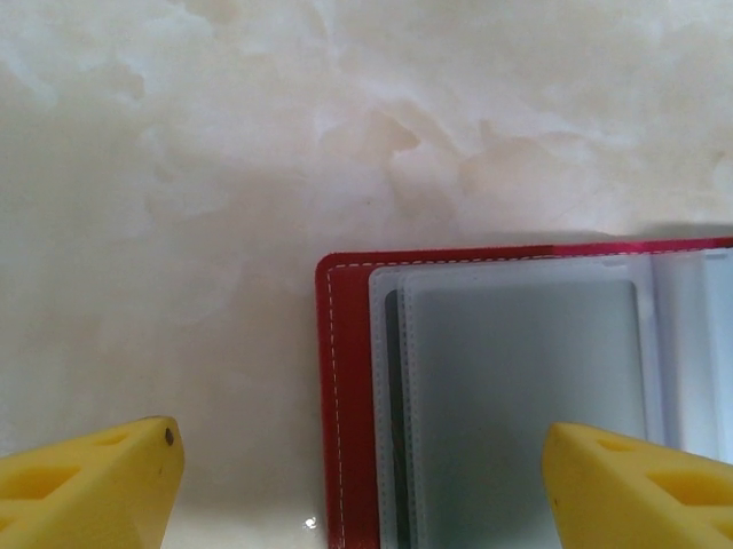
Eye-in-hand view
Please compute the straight-line distance between point 655,78 and point 415,381. Give it in millimeters. Leave out the unit. -> 101
Guess how far point 690,52 is from the lens. Give it in millimeters. Leave out the unit. -> 118
Work out how far point 522,445 is from the camera's viewpoint. Give it in millimeters. Leave out the unit. -> 110
Judge whether point 415,381 lies more than 200 mm away from the camera. True or false? -> false
how far is point 384,344 from point 383,277 in real life
Give it in millimeters. Leave out the unit. -> 16
please estimate depth for point 655,78
Give it in millimeters. Leave out the unit. -> 117
What's the straight distance from point 690,52 over to point 263,45? Give it in millimeters. Leave out the unit. -> 112
camera to point 383,277 distance pls
Give it in millimeters. Leave out the unit. -> 110
